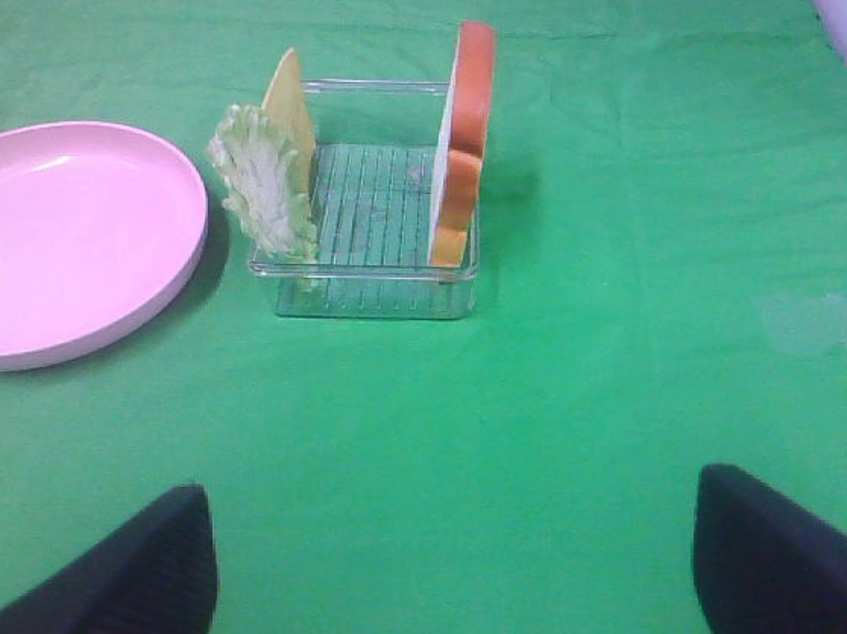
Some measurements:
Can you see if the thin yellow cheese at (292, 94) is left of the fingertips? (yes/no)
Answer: yes
